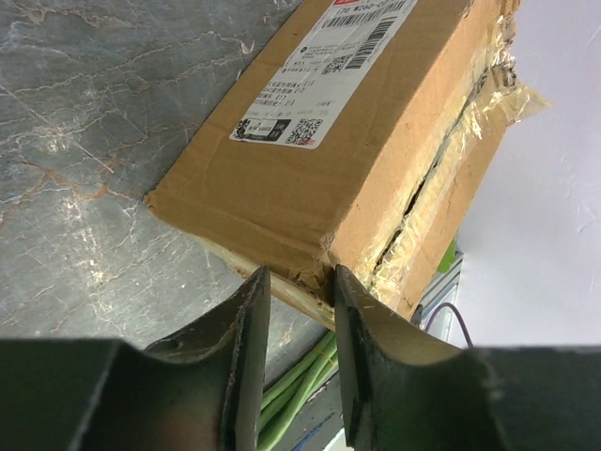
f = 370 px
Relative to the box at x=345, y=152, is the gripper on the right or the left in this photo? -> left
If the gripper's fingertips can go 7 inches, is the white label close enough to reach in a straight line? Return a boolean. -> True
